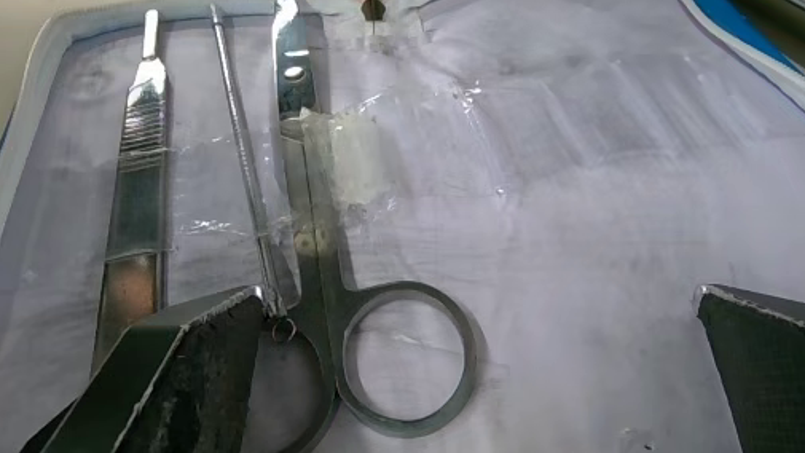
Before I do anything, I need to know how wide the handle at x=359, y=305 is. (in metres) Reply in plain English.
roughly 0.023 metres
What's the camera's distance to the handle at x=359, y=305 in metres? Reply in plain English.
Somewhere near 0.108 metres.
